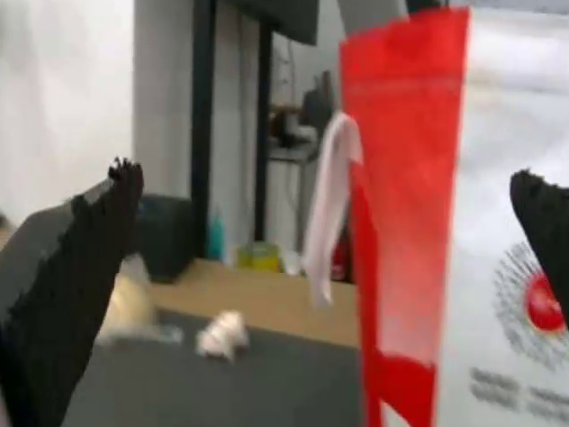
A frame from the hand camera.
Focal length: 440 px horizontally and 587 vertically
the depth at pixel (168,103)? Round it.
102 cm
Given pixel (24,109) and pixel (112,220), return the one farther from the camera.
pixel (24,109)
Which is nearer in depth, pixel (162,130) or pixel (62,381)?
pixel (62,381)
